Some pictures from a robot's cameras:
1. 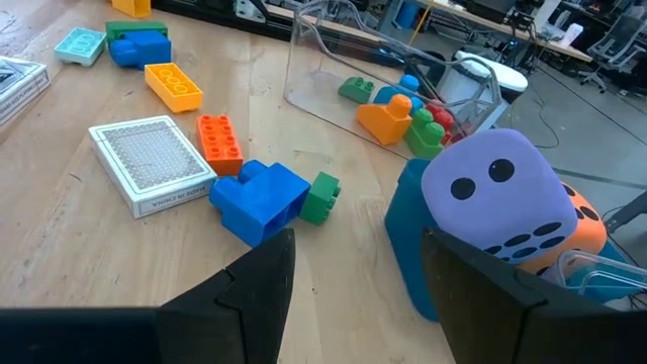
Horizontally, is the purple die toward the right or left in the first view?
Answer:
Right.
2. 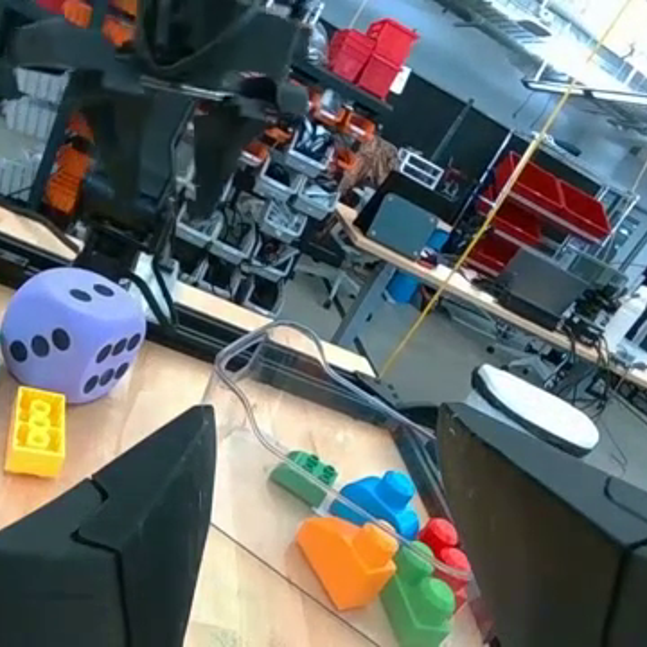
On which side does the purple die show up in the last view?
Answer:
Left.
